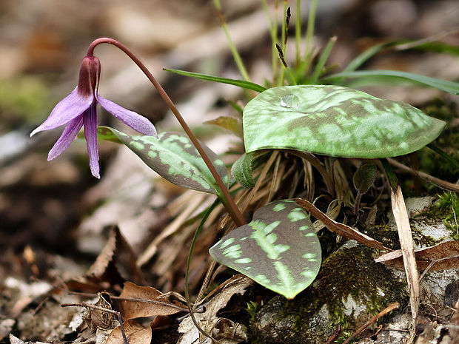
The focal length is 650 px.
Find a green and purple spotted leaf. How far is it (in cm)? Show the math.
Pixel: (334, 122)
Edges: (244, 116), (441, 131)
Size in pixels = √((441 - 244)² + (131 - 116)²) = 198 px
True size ≈ 7.4 cm
Depth = focal length × true size / size in pixels = 650 × 7.4 / 198 = 24.3 cm
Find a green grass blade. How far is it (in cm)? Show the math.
Pixel: (220, 80)
Edges: (164, 69), (265, 89)
Size in pixels = √((265 - 164)² + (89 - 69)²) = 103 px
True size ≈ 5.0 cm
Depth = focal length × true size / size in pixels = 650 × 5.0 / 103 = 31.6 cm
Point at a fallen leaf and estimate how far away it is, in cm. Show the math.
Pixel: (340, 226)
Edges: (296, 201), (391, 250)
Size in pixels = √((391 - 296)² + (250 - 201)²) = 107 px
True size ≈ 4.5 cm
Depth = focal length × true size / size in pixels = 650 × 4.5 / 107 = 27.3 cm
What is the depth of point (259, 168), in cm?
34.2
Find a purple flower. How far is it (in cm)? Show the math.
Pixel: (86, 115)
Edges: (48, 154), (107, 100)
Size in pixels = √((107 - 48)² + (154 - 100)²) = 80 px
True size ≈ 3.3 cm
Depth = focal length × true size / size in pixels = 650 × 3.3 / 80 = 26.8 cm
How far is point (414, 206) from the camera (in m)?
0.30
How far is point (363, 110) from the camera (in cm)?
24.6
